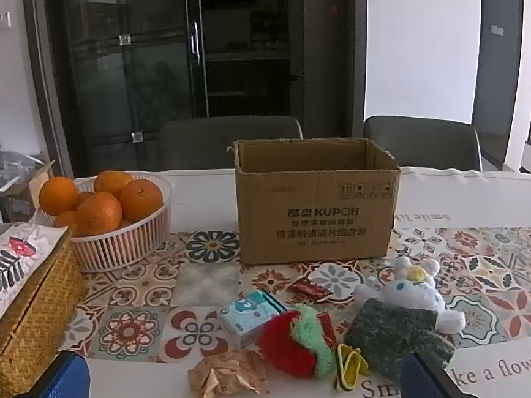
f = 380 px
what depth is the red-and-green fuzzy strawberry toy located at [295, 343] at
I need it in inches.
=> around 14.6 in
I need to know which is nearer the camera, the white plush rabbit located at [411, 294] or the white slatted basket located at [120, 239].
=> the white plush rabbit
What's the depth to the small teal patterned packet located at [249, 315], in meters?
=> around 0.445 m
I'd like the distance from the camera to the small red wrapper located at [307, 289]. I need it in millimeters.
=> around 497 mm
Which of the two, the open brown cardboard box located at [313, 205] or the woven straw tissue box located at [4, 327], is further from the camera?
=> the open brown cardboard box
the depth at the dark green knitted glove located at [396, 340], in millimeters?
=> around 389 mm
